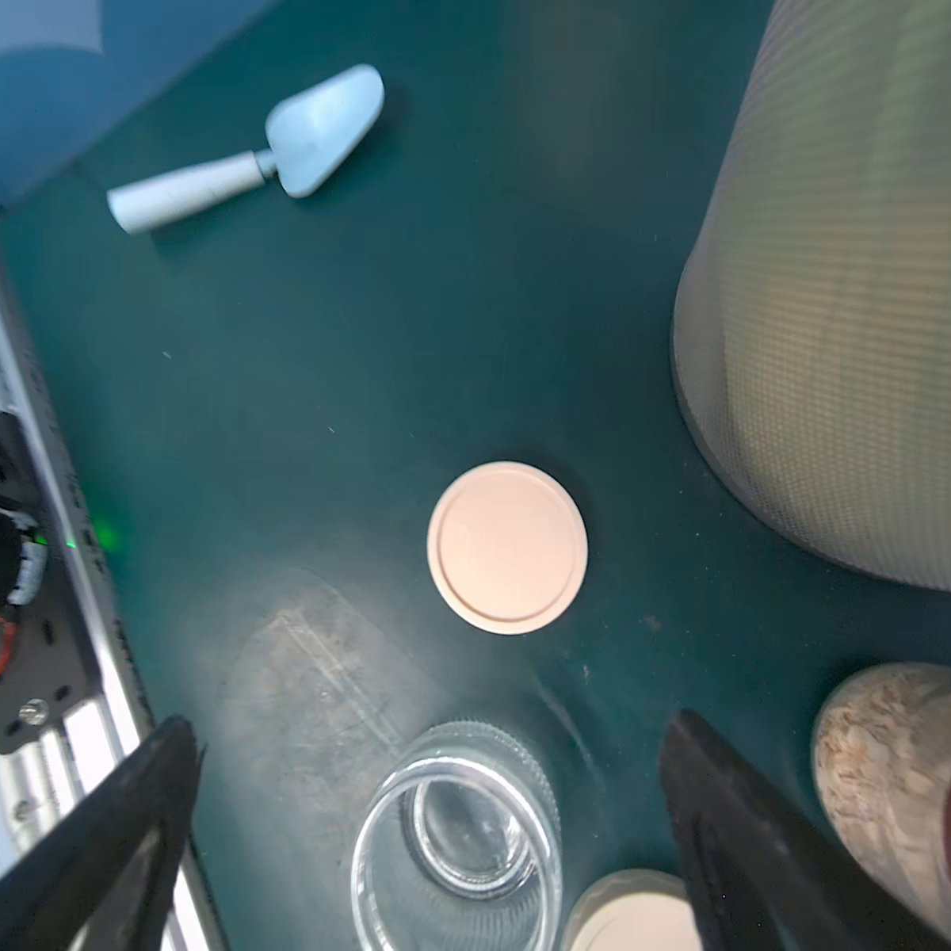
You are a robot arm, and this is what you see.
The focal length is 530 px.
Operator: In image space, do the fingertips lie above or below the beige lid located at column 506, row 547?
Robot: Below
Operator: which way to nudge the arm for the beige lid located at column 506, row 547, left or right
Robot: Right
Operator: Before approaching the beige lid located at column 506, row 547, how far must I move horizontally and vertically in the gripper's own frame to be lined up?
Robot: 4.4 cm right, 7.6 cm down
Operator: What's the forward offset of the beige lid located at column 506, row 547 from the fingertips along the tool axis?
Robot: 15.9 cm
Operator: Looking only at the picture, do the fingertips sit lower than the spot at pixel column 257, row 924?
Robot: No
